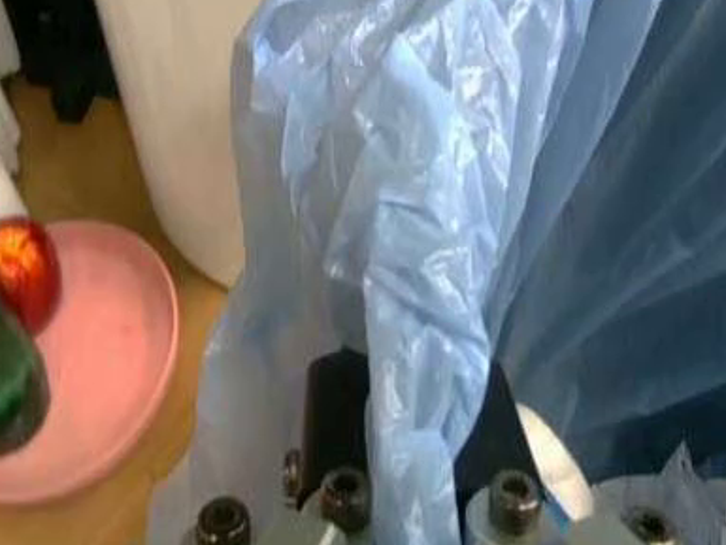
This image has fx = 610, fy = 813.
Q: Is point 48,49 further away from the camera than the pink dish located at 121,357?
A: Yes.
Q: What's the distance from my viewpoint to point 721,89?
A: Roughly 18.7 cm from the viewpoint.
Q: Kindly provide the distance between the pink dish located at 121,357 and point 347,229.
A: About 45.4 cm apart.
